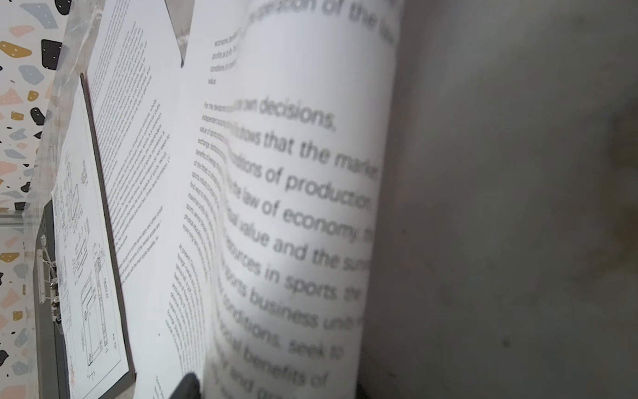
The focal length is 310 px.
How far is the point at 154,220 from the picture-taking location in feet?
0.60

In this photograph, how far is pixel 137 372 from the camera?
0.643ft

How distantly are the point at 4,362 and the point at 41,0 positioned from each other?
732mm

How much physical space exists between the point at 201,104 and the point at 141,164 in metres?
0.08

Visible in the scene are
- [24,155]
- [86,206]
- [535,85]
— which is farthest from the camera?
[24,155]

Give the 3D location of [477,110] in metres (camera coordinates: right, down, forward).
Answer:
(0.035, -0.019, 0.079)

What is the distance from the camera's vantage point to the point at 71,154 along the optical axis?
1.111ft

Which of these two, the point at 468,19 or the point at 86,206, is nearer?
the point at 468,19

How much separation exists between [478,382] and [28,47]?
2.141 ft

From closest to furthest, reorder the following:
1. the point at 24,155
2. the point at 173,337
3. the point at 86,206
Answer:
the point at 173,337 < the point at 86,206 < the point at 24,155

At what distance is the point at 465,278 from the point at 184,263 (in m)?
0.13

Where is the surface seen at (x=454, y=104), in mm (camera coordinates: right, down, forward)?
(31, -21, 82)

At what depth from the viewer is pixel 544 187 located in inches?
2.81

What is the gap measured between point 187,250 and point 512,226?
0.14 metres

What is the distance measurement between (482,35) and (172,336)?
184 mm

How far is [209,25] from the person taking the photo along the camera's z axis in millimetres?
152

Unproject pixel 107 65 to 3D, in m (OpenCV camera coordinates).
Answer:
(-0.193, -0.114, 0.259)

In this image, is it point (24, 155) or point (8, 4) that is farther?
point (24, 155)

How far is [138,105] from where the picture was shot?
0.687ft

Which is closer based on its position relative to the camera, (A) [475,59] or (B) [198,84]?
(A) [475,59]

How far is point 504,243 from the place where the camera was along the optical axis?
0.07 metres

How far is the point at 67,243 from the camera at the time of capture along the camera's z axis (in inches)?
13.38

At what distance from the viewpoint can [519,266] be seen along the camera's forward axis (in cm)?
7.3
